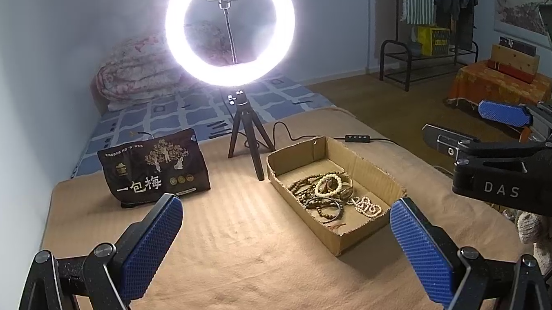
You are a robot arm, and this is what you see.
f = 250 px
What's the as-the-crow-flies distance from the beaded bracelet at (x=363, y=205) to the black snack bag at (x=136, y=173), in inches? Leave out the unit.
18.8
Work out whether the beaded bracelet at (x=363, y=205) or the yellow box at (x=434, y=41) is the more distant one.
yellow box
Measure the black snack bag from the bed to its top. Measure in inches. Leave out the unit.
5.3
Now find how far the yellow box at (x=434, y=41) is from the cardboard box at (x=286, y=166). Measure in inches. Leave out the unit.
84.1
